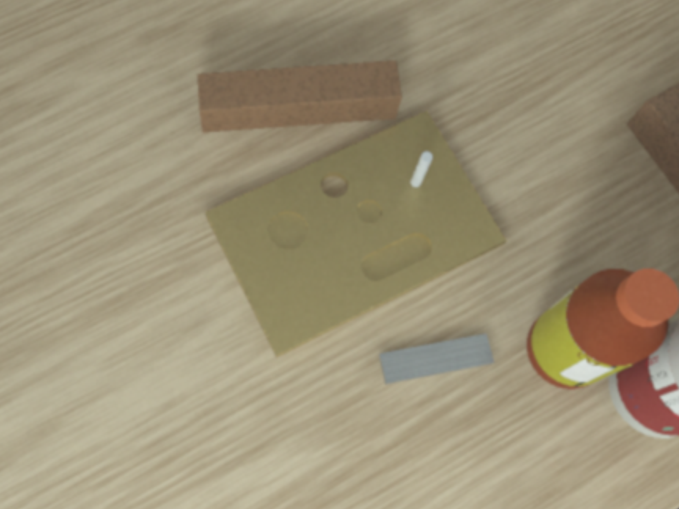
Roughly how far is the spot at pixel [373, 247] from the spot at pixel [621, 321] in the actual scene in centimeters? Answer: 19.2 cm
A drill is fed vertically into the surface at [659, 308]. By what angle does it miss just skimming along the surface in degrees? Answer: 90°
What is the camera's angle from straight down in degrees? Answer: 18°
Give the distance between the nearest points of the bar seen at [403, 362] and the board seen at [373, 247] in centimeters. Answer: 3.0 cm
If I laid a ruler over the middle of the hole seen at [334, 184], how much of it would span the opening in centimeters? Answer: 2.0 cm
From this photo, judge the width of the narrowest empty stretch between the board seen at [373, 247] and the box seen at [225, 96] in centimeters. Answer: 0.7 cm
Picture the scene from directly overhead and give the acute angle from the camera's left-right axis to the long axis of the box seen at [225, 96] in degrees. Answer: 6°
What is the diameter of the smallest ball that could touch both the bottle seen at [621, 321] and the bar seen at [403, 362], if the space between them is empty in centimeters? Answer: 2.6 cm
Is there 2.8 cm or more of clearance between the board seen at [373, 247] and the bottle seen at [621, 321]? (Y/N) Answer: Y
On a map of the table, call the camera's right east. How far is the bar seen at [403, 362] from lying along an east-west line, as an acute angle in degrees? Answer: 12°
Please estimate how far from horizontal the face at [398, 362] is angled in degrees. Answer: 0°
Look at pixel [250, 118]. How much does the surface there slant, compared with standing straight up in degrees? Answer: 0°
